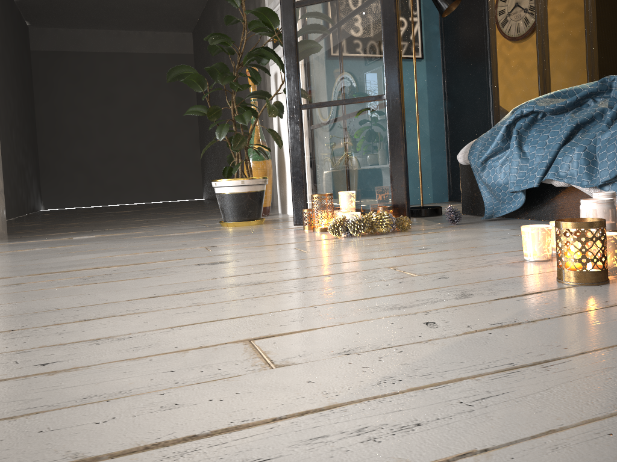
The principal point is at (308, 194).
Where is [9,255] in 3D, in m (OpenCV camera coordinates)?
(-1.37, 0.28, 2.45)

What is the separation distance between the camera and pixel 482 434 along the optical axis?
55cm

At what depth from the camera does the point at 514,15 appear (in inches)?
152

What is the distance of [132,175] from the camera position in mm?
9259

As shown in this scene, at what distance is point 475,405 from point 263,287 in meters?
0.80

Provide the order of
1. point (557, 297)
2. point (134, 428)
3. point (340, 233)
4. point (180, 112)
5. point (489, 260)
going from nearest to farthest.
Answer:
point (134, 428) < point (557, 297) < point (489, 260) < point (340, 233) < point (180, 112)

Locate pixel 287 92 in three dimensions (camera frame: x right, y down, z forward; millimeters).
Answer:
(-114, -559, 2925)

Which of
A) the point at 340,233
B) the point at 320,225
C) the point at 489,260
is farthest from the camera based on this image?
the point at 320,225

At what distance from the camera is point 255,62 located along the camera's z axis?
221 inches

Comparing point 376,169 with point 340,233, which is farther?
point 376,169

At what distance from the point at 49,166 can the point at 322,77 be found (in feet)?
24.2

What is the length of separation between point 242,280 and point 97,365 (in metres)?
0.66

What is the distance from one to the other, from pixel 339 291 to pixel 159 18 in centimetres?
838

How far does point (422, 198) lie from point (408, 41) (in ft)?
5.27

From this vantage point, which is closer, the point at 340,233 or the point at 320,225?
the point at 340,233

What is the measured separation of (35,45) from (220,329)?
926 cm

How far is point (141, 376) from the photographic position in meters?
0.77

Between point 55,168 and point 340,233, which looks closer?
point 340,233

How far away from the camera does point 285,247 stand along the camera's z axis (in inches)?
84.4

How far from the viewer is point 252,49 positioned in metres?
3.41

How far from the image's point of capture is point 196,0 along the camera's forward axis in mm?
7922

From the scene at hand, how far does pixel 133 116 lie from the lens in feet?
30.4

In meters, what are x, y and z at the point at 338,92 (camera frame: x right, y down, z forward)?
(0.16, -0.54, 2.81)
